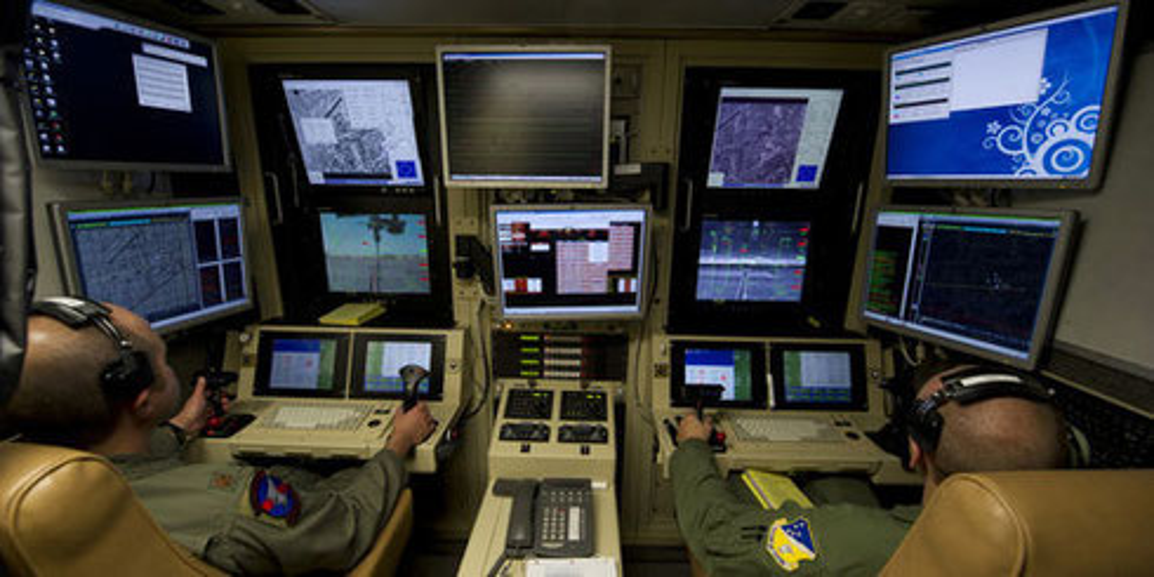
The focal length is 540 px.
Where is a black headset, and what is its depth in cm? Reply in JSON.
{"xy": [969, 394], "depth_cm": 75.7}
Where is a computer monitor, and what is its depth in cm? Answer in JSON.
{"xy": [969, 276], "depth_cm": 109.6}
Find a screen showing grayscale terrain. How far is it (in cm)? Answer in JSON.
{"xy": [356, 133], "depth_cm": 136.8}
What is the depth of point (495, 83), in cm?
115.9
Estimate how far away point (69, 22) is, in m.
0.993
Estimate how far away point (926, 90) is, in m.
1.127
